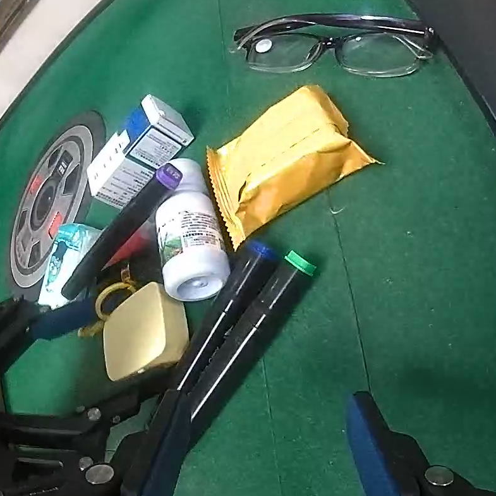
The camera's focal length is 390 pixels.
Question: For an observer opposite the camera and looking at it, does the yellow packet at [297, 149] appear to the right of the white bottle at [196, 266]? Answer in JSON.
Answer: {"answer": "no"}

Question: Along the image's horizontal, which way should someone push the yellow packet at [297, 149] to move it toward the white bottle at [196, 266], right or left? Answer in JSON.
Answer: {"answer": "left"}

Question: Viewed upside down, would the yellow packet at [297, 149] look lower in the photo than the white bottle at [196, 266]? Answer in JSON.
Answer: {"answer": "yes"}

